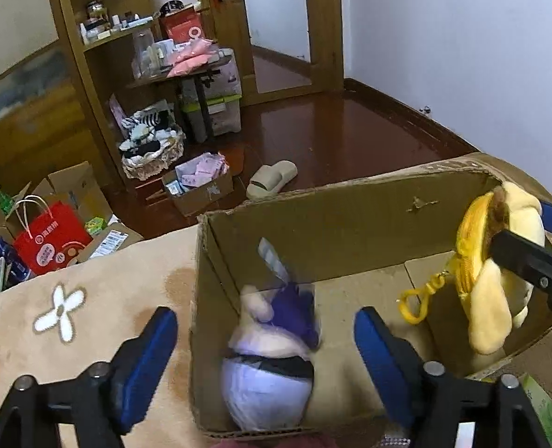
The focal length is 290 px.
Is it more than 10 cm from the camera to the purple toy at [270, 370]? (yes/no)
yes

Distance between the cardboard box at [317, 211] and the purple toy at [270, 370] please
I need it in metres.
About 0.114 m, straight-line.

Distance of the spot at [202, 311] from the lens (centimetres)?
Depth: 15.0 cm.

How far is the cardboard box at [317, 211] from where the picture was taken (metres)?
The camera is 0.208 m from the cardboard box at [317, 211].

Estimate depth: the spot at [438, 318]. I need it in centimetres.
About 22.2 cm.

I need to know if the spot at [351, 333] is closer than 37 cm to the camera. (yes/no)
yes

